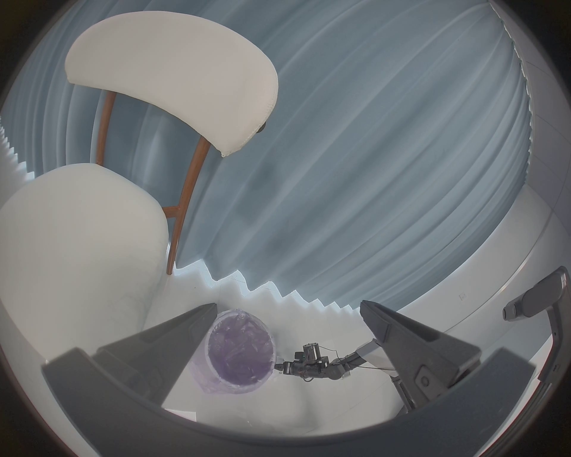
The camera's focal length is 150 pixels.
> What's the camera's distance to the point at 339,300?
40.4 inches
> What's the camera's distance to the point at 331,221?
20.2 inches
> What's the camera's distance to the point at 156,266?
8.3 inches
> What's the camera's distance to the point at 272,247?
25.9 inches
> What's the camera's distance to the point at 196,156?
10.7 inches
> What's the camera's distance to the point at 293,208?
21.7 inches
